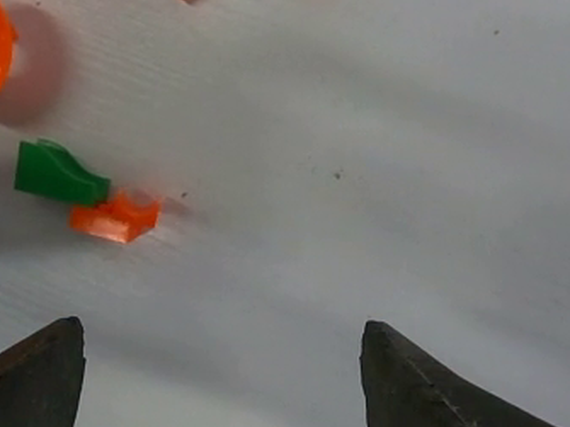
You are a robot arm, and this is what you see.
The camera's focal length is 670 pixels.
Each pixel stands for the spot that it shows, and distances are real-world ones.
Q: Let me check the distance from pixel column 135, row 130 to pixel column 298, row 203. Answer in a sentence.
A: Pixel column 135, row 130 and pixel column 298, row 203 are 2.7 in apart.
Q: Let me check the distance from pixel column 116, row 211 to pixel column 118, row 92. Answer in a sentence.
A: Pixel column 116, row 211 and pixel column 118, row 92 are 1.8 in apart.
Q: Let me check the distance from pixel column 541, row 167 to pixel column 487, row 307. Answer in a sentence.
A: Pixel column 541, row 167 and pixel column 487, row 307 are 2.1 in apart.
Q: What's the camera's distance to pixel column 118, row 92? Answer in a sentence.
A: The distance from the camera to pixel column 118, row 92 comes out to 9.9 in.
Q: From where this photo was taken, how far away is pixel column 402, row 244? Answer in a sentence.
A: The depth of pixel column 402, row 244 is 9.8 in.
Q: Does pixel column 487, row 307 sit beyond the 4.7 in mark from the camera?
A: Yes
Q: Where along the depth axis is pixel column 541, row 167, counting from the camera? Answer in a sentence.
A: Looking through the camera, pixel column 541, row 167 is about 9.3 in away.
